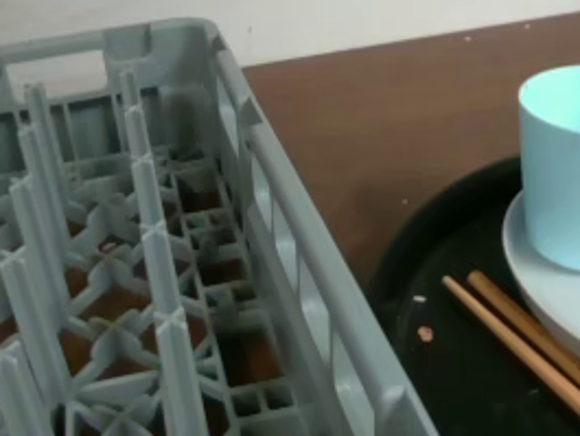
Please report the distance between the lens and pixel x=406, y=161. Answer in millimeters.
Approximately 475 mm.

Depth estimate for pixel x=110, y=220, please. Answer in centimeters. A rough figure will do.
Approximately 41 cm.

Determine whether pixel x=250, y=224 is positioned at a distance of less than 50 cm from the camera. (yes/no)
Yes.

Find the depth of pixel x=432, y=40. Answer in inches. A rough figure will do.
Approximately 25 in.

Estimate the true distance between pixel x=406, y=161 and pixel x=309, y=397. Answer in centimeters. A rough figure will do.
Approximately 23 cm.

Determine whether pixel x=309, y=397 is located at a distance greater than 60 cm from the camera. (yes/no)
No.

